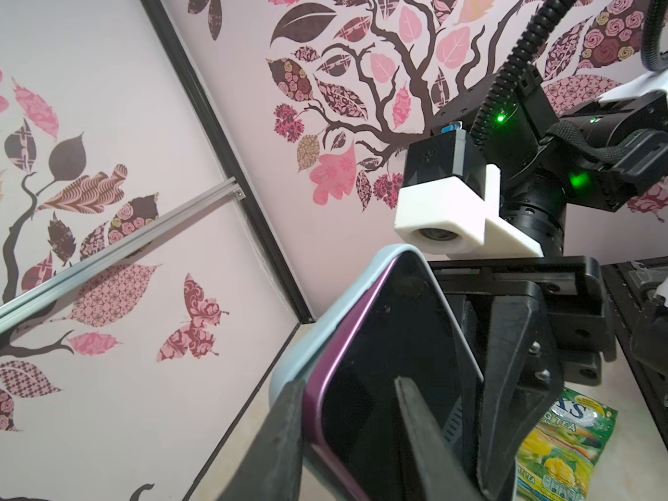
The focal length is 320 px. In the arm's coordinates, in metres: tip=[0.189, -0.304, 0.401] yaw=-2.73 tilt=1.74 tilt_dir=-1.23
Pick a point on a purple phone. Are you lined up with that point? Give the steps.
Purple phone: at (397, 334)
Where the gripper would land if it went straight down: (343, 402)
Offset right in the picture: about 0.020 m
Offset up in the picture: about 0.021 m
Picture right, in the arm's axes = (cos(yaw), sin(yaw)) = (cos(-2.73), sin(-2.73)) = (-0.916, -0.400)
Picture up, in the arm's axes = (-sin(yaw), cos(yaw)) = (0.400, -0.916)
Move = offset right * picture right + offset up * picture up = 0.020 * (-0.916, -0.400) + 0.021 * (0.400, -0.916) = (-0.010, -0.027) m
Target = tip + move = (0.189, -0.304) + (-0.010, -0.027) = (0.179, -0.331) m
Length of the move = sqrt((-0.010)^2 + (-0.027)^2) = 0.029 m
Lined up (within 0.02 m)? 0.029 >= 0.02, so no
